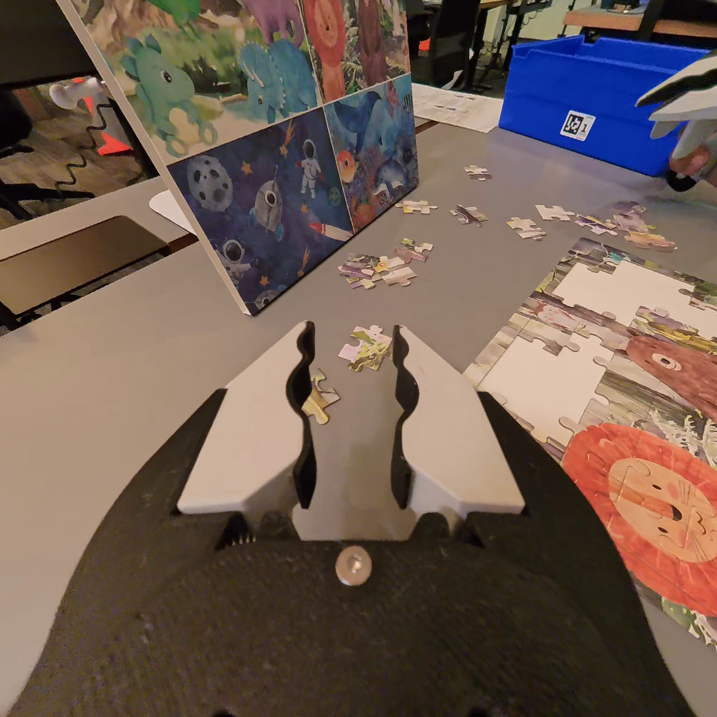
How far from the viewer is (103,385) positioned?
0.211 m

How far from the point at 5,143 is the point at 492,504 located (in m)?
2.167

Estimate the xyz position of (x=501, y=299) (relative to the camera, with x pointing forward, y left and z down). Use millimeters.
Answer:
(269, -127, -53)

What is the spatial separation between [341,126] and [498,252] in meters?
0.193

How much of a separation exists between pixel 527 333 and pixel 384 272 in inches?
5.35

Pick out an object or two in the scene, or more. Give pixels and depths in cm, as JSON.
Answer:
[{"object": "paper sheet", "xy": [451, 107], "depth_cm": 61.3}, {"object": "grey table", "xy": [114, 389], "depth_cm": 20.9}, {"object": "propped picture board", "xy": [272, 134], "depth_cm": 22.5}, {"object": "blue bin", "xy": [593, 99], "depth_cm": 43.0}, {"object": "partly built jigsaw puzzle", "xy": [639, 407], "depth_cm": 20.3}]

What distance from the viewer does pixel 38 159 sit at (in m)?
2.123

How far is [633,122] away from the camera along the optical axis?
0.411m

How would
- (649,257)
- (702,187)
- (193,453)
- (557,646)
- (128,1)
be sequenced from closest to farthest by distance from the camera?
(557,646)
(193,453)
(128,1)
(649,257)
(702,187)

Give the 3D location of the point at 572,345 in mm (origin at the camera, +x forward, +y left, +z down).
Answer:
(236, -167, -10)

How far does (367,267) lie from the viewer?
29.3cm

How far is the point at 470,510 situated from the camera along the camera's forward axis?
0.205 ft

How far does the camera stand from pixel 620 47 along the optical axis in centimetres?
51.5

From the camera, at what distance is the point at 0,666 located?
12.7 cm

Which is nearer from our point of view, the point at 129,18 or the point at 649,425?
the point at 129,18

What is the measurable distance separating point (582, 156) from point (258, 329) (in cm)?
56.1

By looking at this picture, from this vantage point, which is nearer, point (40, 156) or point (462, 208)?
point (462, 208)

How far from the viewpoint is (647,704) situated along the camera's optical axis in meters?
0.038
